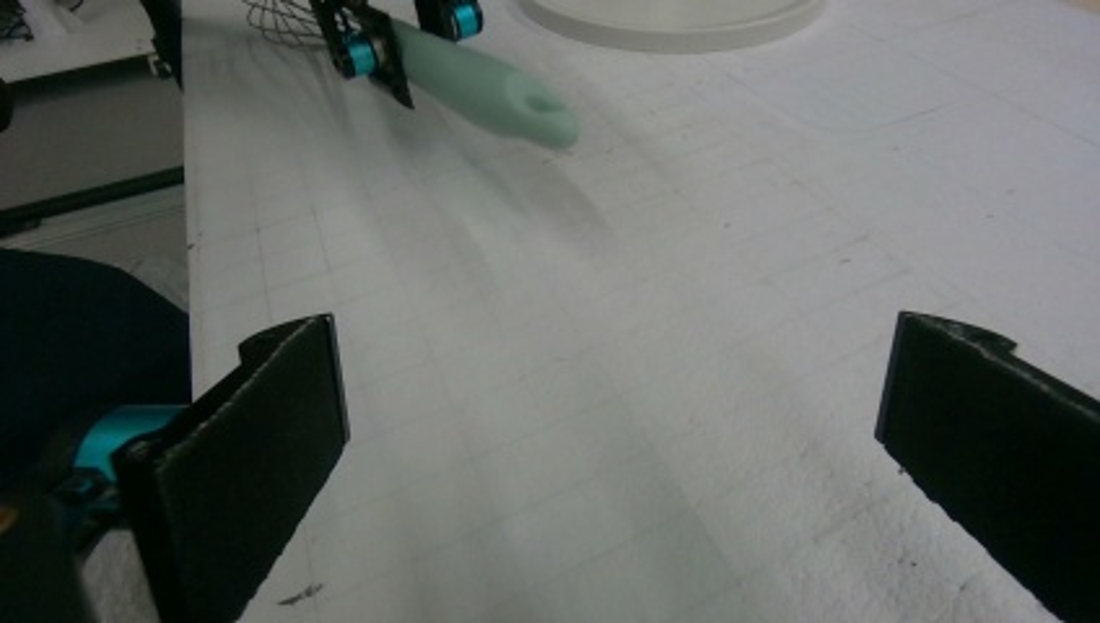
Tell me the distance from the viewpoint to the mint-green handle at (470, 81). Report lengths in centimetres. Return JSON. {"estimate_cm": 20.2}
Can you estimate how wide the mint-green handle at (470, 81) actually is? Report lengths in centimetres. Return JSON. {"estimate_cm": 2.1}
